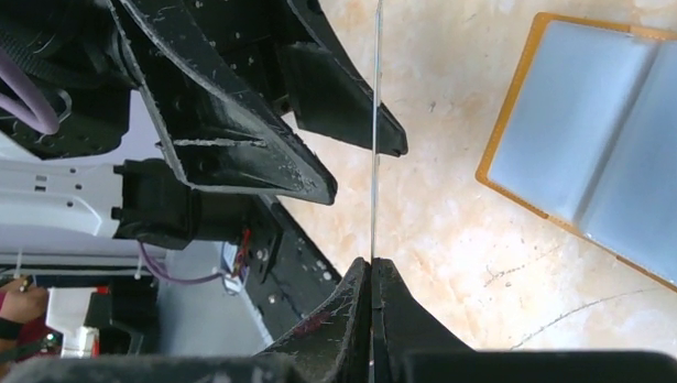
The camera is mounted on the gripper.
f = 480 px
Ranking pixel (670, 193) and pixel (194, 194) by depth, the farther comes out as pixel (194, 194).
From the viewpoint of this photo, pixel (36, 174) is 0.47 meters away.
The camera sees pixel (460, 328) at a depth of 0.30 meters.
